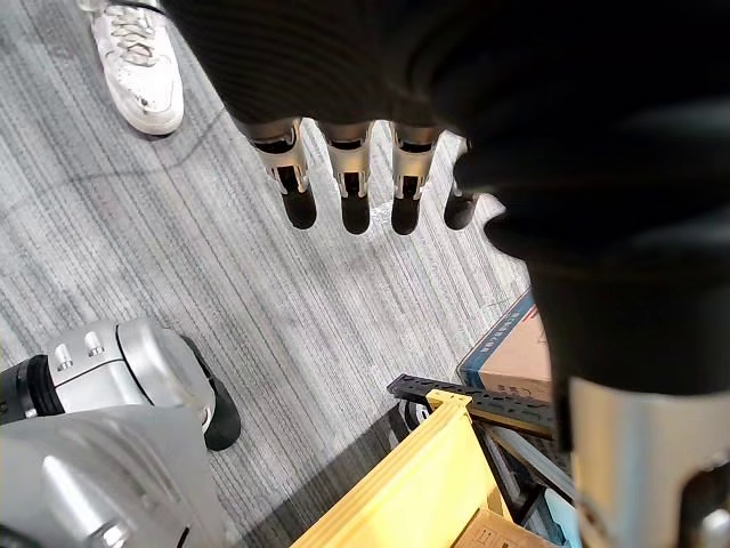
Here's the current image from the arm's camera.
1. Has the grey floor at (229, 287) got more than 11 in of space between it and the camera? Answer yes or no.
Yes.
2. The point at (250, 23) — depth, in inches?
2.3 in.
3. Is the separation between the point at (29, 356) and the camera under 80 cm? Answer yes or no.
Yes.
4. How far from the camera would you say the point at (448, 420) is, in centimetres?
51.6 cm.
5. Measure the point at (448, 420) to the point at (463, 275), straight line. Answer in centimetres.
40.6 cm.
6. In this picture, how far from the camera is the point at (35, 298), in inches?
16.6 in.
